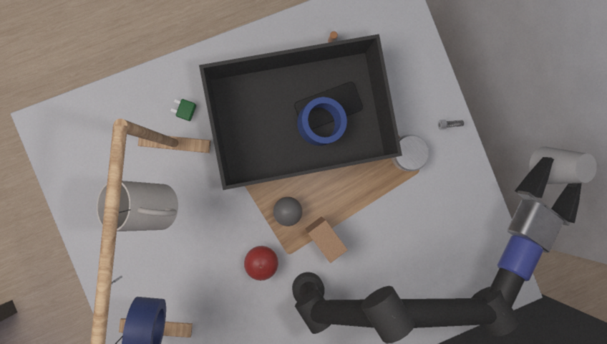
Check if the can at (411, 153) is closer to camera than point (150, 48). (yes/no)
Answer: Yes
For this image, is the box at (326, 239) less than 60 centimetres away from the camera? (yes/no)
Answer: No
Which is more close to camera, the ball at (288, 211) or point (102, 207)?
Answer: Point (102, 207)
So how far away from us is point (159, 148) in this picture? Round it. Don't use digits.
Answer: One hundred four centimetres
Camera distance of point (286, 75)? Round it. Don't use digits.
Answer: One hundred five centimetres
depth check: point (570, 170) vs point (317, 65), which is farther
Answer: Point (317, 65)
Checking: how far is point (308, 57) from my camera right now? Round it. Don't use digits.
Answer: One hundred one centimetres
